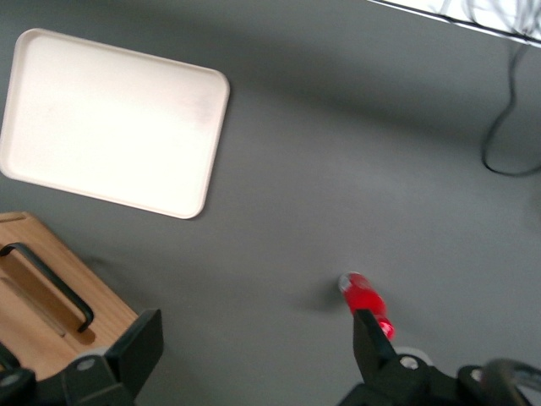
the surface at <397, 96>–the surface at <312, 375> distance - 53.9 cm
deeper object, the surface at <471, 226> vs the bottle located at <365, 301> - the surface at <471, 226>
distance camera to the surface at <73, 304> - 49.7 cm
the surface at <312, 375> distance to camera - 61.8 cm
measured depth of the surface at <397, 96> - 57.6 cm
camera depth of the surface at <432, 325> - 60.8 cm
